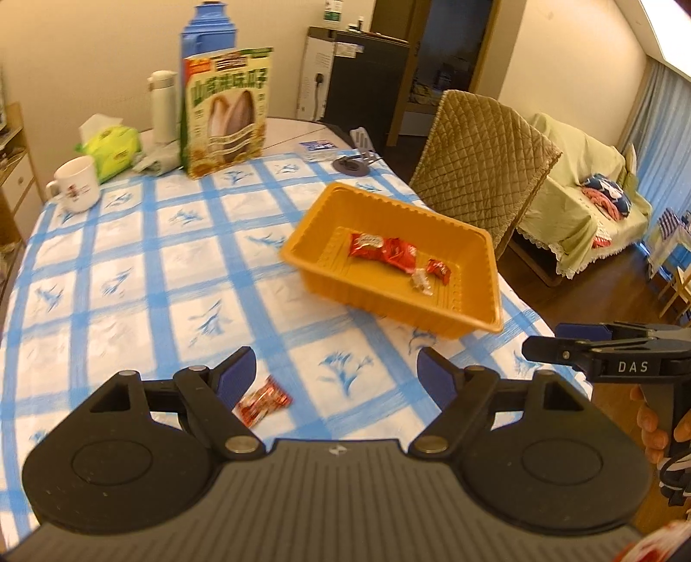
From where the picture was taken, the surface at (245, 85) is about 51.9 cm away.
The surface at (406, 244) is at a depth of 46.9 cm.
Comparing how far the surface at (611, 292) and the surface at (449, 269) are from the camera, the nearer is the surface at (449, 269).
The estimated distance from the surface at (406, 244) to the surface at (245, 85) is 41.9 cm.
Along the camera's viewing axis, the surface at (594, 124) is 197.4 cm out.
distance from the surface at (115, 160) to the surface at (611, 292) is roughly 304.3 cm
